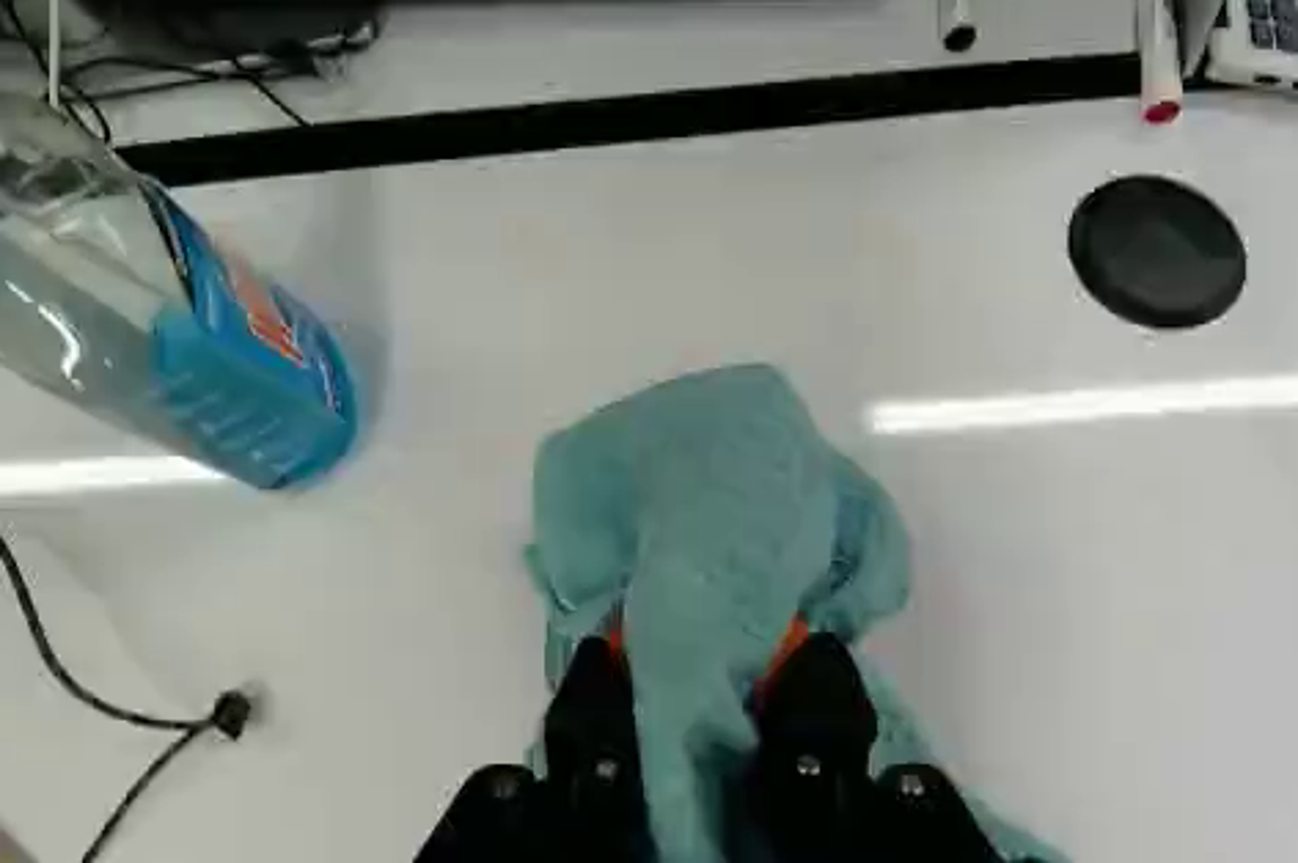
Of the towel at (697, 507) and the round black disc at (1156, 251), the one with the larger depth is the round black disc.
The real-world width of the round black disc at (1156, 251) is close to 9 cm.
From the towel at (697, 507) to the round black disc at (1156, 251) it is 33 cm.
